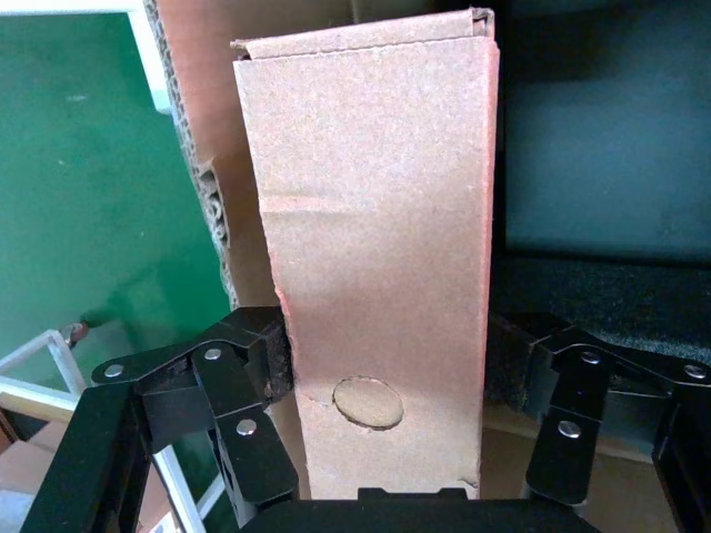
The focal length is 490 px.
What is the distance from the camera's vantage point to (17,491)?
94.0 centimetres

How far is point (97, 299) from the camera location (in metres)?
1.34

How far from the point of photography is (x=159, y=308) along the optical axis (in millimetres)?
1263

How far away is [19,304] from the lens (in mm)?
1527

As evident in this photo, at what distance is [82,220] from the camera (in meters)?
1.18

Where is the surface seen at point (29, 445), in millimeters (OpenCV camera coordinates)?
(-708, 390, 1022)

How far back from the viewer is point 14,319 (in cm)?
159.1

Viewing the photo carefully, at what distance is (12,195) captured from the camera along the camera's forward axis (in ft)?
4.01

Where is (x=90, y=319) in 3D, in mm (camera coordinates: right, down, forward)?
(-785, 157, 1408)

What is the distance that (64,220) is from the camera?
3.937 ft

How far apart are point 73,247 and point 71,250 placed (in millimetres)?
18

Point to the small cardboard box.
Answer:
(376,255)

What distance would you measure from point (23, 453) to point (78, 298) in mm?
485
